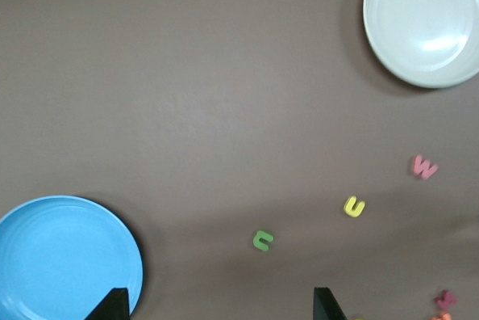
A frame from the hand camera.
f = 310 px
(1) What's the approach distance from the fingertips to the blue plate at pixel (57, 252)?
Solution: 0.235 meters
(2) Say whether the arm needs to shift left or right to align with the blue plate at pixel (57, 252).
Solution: left
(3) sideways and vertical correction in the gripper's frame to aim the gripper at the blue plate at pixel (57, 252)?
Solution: left by 0.230 meters and down by 0.059 meters
